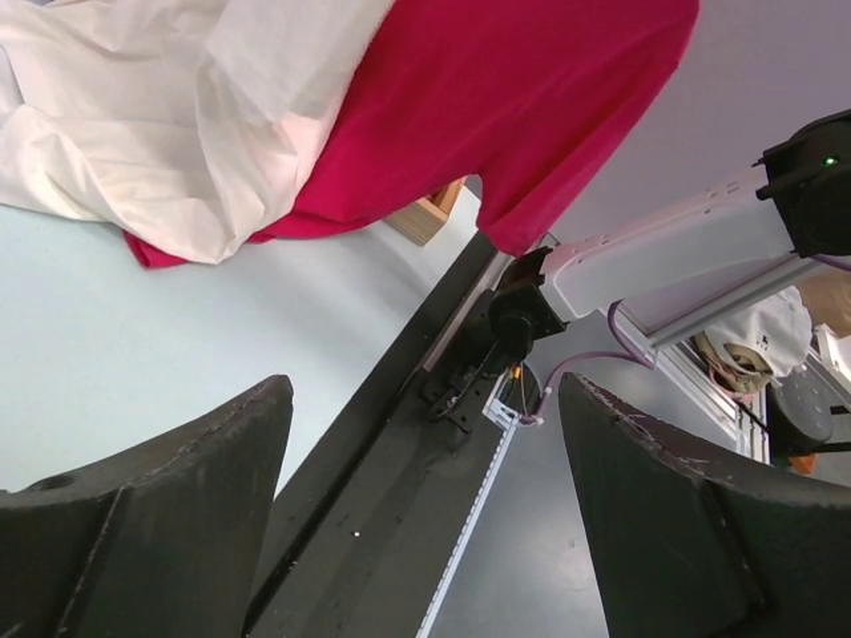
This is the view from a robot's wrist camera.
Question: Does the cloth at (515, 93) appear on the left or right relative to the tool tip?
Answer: right

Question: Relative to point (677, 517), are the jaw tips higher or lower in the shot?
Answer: higher

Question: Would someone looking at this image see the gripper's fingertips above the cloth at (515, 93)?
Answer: no

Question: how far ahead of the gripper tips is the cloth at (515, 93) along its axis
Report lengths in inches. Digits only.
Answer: 14.5

